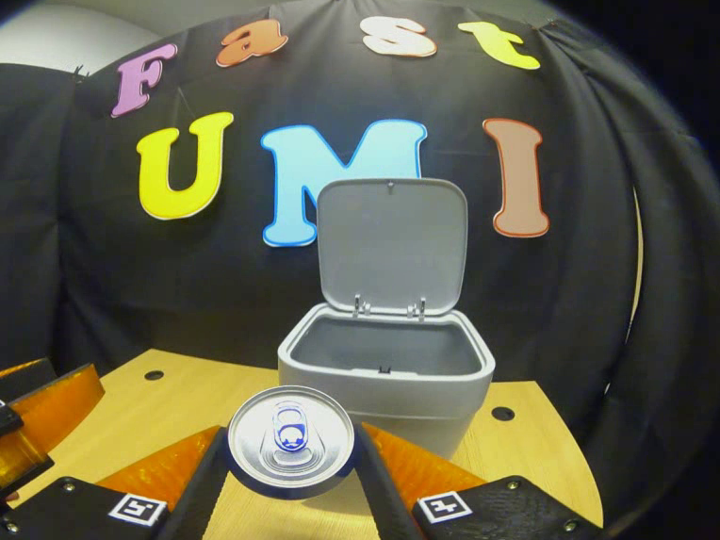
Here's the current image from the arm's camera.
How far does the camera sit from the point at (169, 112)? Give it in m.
0.604
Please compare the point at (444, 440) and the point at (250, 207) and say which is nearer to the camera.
point at (444, 440)
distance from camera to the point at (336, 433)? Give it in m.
0.121
